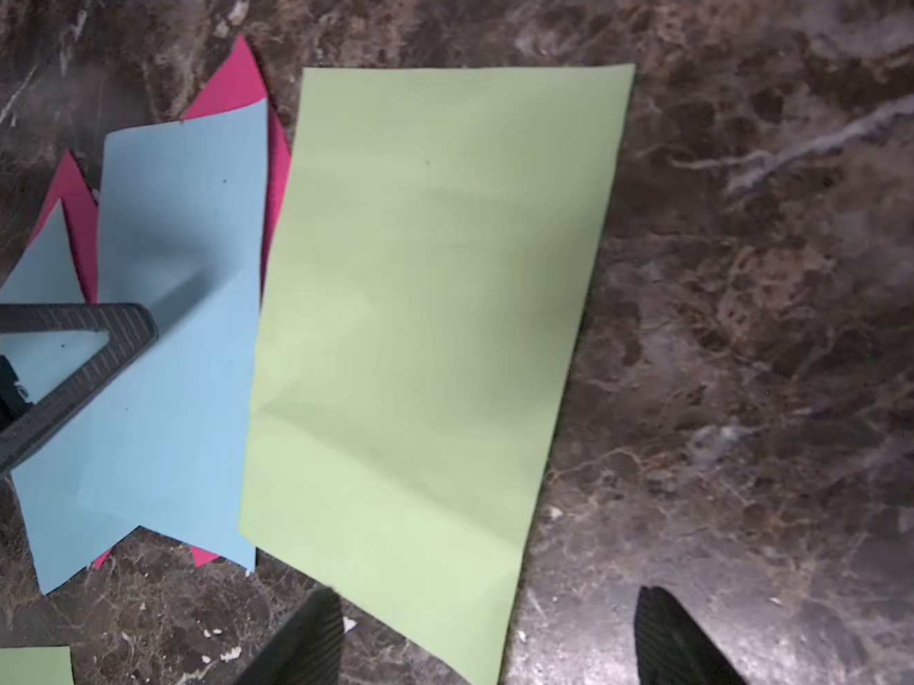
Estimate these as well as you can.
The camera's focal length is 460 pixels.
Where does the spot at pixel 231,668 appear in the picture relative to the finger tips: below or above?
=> Below.
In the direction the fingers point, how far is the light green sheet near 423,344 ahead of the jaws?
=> 10.0 centimetres.
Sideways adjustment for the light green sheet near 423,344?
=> Left: 2.5 centimetres.
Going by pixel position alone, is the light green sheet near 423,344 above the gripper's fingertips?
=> Yes.
